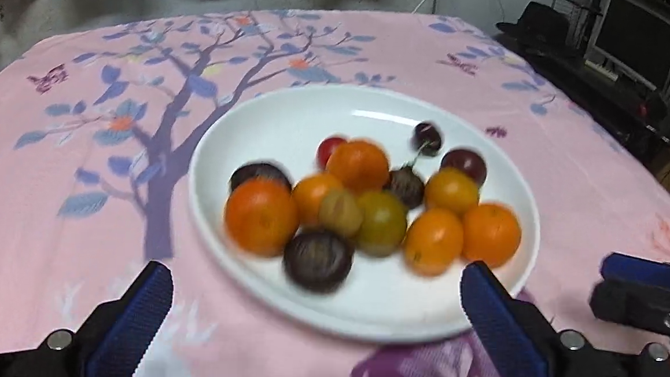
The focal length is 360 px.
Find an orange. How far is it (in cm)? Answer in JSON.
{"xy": [261, 213], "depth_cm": 19.3}
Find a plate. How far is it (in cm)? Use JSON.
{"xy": [383, 302], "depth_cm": 19.6}
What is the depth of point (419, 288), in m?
0.206
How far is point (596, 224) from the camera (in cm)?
25.9
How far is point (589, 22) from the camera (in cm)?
112.2
